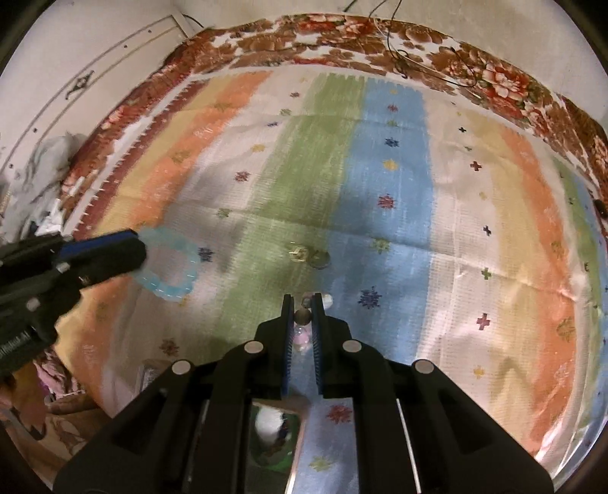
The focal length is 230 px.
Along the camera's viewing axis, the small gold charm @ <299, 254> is 0.25 m out.
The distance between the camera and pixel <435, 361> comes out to 0.18 m.
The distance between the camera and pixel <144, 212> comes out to 0.30 m.
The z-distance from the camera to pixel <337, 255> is 0.24 m.
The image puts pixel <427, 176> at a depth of 0.27 m.
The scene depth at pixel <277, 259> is 0.25 m.
